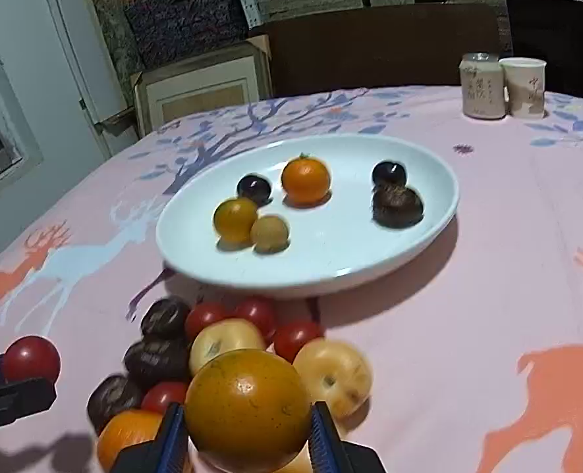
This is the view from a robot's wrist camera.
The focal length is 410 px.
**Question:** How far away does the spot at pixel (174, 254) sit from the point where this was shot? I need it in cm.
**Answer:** 30.9 cm

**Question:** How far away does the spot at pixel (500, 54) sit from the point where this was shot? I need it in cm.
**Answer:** 114.2 cm

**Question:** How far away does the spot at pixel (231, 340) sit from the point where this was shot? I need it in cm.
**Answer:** 21.2 cm

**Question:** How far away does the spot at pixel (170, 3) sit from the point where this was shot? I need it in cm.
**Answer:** 152.3 cm

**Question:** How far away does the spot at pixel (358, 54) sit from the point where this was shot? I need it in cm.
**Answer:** 133.1 cm

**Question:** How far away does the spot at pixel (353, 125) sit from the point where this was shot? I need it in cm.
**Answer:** 56.9 cm

